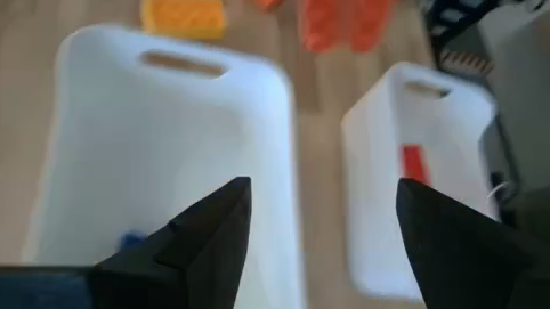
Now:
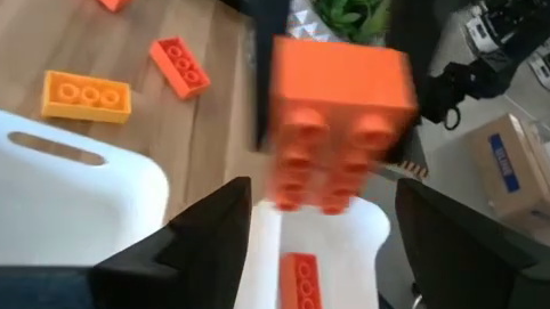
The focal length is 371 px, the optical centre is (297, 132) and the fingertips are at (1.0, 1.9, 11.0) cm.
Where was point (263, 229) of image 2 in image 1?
[376, 121]
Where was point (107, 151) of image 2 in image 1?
[228, 59]
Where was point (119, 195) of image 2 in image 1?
[240, 101]
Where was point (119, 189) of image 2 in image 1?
[240, 96]
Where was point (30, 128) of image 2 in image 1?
[159, 45]
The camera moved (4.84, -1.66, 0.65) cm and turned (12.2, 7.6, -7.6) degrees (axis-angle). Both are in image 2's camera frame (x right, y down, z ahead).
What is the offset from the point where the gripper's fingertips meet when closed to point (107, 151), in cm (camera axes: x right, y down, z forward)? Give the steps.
Same point in image 1: (228, 59)
Lens distortion: small
Without the rotation = (228, 59) rotated by (-12.2, -7.6, 7.6) degrees = (183, 126)
Parallax in x = 183 - 107 = 76 px
Pixels from centre = 183 - 297 = -114 px
Depth = (focal length * move right - pixels from centre * move ahead) / parallax = (371 * 4.84 - (-114) * 0.65) / 76 = (1795.64 - (-74.1)) / 76 = 1869.74 / 76 = 24.6 cm
Right of the camera = (x - centre x) * depth / focal length = (107 - 297) * 24.6 / 371 = -12.6 cm
Down from the camera = (y - centre y) * depth / focal length = (151 - 132) * 24.6 / 371 = 1.3 cm
From the fingertips = (right, down, depth) - fingertips = (-12.6, 1.3, 24.6) - (1.0, 1.9, 11.0) = (-13.6, -0.6, 13.6) cm
Between the fingers? no
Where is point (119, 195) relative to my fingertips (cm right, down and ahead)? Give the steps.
Same point in image 1: (240, 101)
Lens distortion: small
Without the rotation = (240, 101) rotated by (-12.2, -7.6, 7.6) degrees = (187, 170)
Parallax in x = 187 - 119 = 68 px
Pixels from centre = 187 - 297 = -110 px
Depth = (focal length * move right - pixels from centre * move ahead) / parallax = (371 * 4.84 - (-110) * 0.65) / 68 = (1795.64 - (-71.5)) / 68 = 1867.14 / 68 = 27.5 cm
Right of the camera = (x - centre x) * depth / focal length = (119 - 297) * 27.5 / 371 = -13.2 cm
Down from the camera = (y - centre y) * depth / focal length = (195 - 132) * 27.5 / 371 = 4.7 cm
From the fingertips = (right, down, depth) - fingertips = (-13.2, 4.7, 27.5) - (1.0, 1.9, 11.0) = (-14.2, 2.8, 16.5) cm
Between the fingers? no
